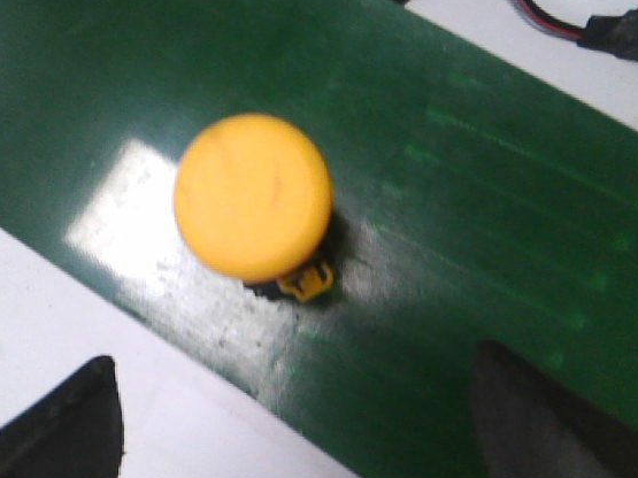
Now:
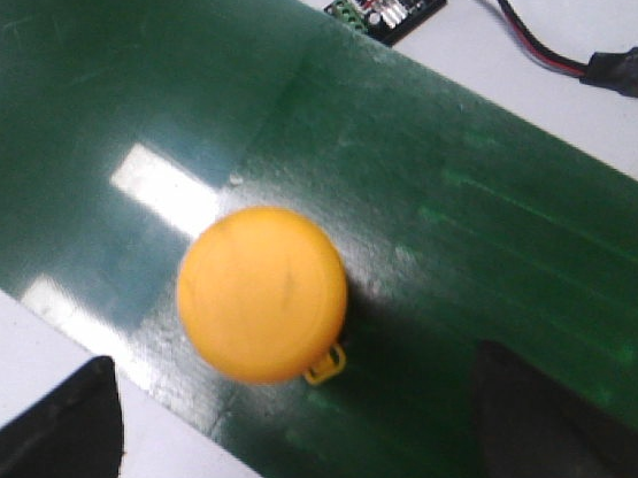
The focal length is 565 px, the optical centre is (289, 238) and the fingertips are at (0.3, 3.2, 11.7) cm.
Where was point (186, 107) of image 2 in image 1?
[180, 52]
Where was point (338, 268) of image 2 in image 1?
[324, 178]
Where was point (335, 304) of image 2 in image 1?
[320, 210]
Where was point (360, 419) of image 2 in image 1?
[347, 348]
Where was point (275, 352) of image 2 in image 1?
[264, 249]
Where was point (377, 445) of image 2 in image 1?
[364, 371]
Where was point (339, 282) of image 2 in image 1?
[324, 190]
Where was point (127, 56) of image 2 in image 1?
[121, 3]
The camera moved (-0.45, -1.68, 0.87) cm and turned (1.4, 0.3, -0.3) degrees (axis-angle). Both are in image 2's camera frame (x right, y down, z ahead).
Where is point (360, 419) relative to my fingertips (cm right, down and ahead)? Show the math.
Match in image 1: (347, 348)
Lens distortion: small
With the camera's turn undone = (347, 348) rotated by (-1.4, -0.3, 0.3) degrees = (344, 363)
Shift in y = 363 − 419 = -56 px
Pixels from centre = 363 − 238 = 125 px
Depth = (focal length × move down − pixels from centre × move ahead) ÷ shift = (565 × (-1.68) − 125 × 0.87) ÷ (-56) = (-949.2 − 108.75) ÷ (-56) = -1057.95 ÷ (-56) = 18.9 cm
Right of the camera = (x − centre x) × depth ÷ focal length = (360 − 289) × 18.9 ÷ 565 = 2.4 cm
Down from the camera = (y − centre y) × depth ÷ focal length = (419 − 238) × 18.9 ÷ 565 = 6.1 cm
Offset = (right, down, depth) − fingertips = (2.4, 6.1, 18.9) − (0.3, 3.2, 11.7) = (2.1, 2.9, 7.2) cm
If I closed now, would that point be between the fingertips? no
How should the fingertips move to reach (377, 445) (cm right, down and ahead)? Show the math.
Match in image 1: (364, 371)
Lens distortion: small
With the camera's turn undone = (364, 371) rotated by (-1.4, -0.3, 0.3) degrees = (361, 386)
Shift in y = 386 − 445 = -59 px
Pixels from centre = 386 − 238 = 148 px
Depth = (focal length × move down − pixels from centre × move ahead) ÷ shift = (565 × (-1.68) − 148 × 0.87) ÷ (-59) = (-949.2 − 128.76) ÷ (-59) = -1077.96 ÷ (-59) = 18.3 cm
Right of the camera = (x − centre x) × depth ÷ focal length = (377 − 289) × 18.3 ÷ 565 = 2.9 cm
Down from the camera = (y − centre y) × depth ÷ focal length = (445 − 238) × 18.3 ÷ 565 = 6.7 cm
Offset = (right, down, depth) − fingertips = (2.9, 6.7, 18.3) − (0.3, 3.2, 11.7) = (2.6, 3.5, 6.6) cm
If I closed now, would that point be between the fingertips? no
